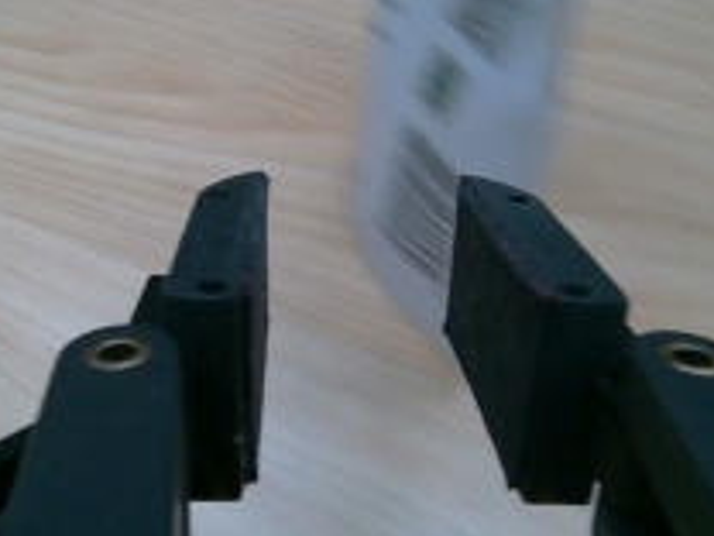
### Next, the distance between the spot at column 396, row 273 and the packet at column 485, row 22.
6.8 centimetres

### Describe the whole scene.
A dark two-fingered gripper reaches in from the bottom of the view over a pale wood-grain surface. Behind its right finger is a blurry whitish item with rounded corners and dark printing, which runs out of view at the top.

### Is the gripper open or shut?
Open

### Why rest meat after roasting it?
Resting lets the juices settle back into the meat, so less runs out when it's carved.

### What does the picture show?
Two dark gripper fingers are held over a light wood-grain surface, with a blurry, pale printed item beyond them.

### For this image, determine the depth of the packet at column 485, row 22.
14.0 centimetres

